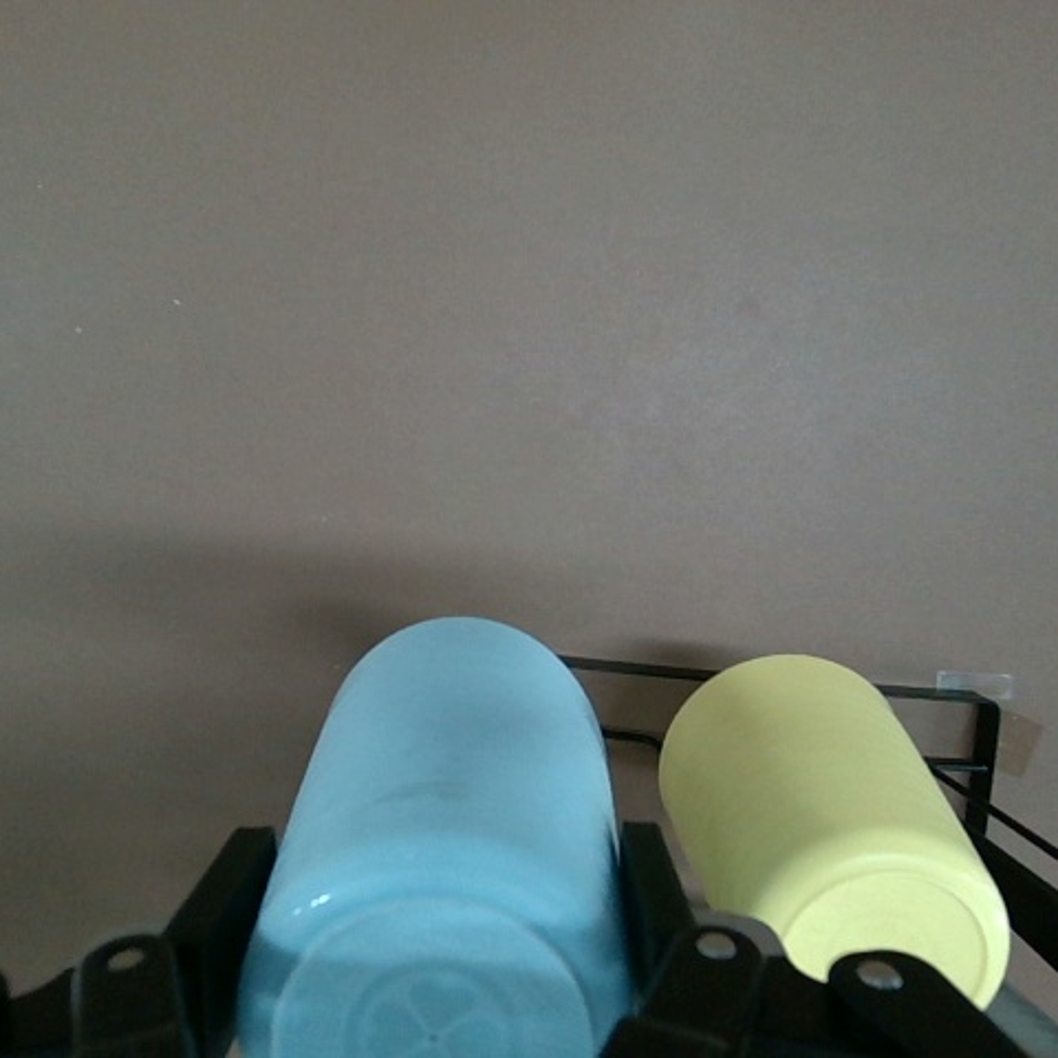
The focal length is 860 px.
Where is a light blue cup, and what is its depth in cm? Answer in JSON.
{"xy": [441, 862], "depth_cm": 11.9}
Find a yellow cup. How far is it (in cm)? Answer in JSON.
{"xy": [832, 827], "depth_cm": 18.3}
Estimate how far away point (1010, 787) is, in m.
0.344
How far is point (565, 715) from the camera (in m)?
0.176
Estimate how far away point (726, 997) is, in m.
0.102
